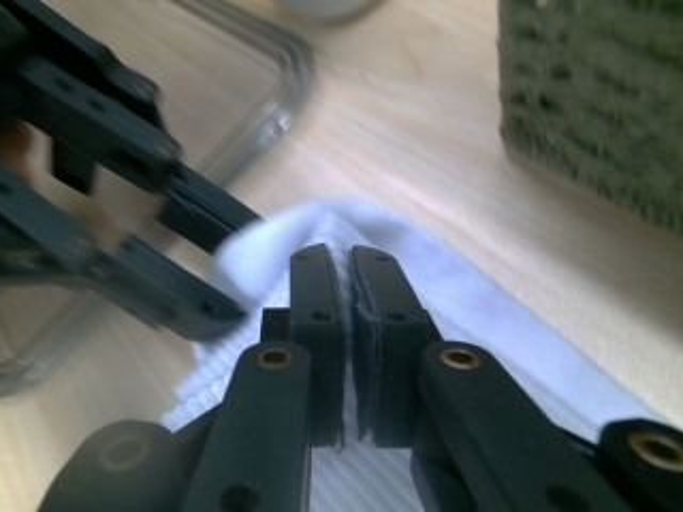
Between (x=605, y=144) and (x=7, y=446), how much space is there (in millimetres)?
231

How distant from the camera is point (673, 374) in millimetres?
118

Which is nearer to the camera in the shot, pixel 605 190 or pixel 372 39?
pixel 605 190

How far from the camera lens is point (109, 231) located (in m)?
0.201

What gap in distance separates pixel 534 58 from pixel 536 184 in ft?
0.139

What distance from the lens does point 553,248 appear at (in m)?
0.139

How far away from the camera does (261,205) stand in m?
0.180

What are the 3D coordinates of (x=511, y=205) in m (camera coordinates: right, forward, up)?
(0.052, 0.149, 0.016)

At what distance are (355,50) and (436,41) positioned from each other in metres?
0.034

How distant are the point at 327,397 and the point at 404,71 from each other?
0.482 ft

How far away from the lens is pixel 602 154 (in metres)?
0.127

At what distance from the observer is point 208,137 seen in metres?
0.204

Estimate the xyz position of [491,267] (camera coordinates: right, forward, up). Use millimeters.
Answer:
(44, 140, -3)

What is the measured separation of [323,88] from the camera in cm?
19.5

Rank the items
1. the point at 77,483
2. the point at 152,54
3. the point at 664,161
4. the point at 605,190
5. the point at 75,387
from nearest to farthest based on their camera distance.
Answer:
the point at 77,483, the point at 664,161, the point at 605,190, the point at 75,387, the point at 152,54

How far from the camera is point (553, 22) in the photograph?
10.5 cm

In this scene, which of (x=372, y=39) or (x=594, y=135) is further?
(x=372, y=39)

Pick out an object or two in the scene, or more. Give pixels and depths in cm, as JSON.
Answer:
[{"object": "sock", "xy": [487, 310], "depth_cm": 12.3}]
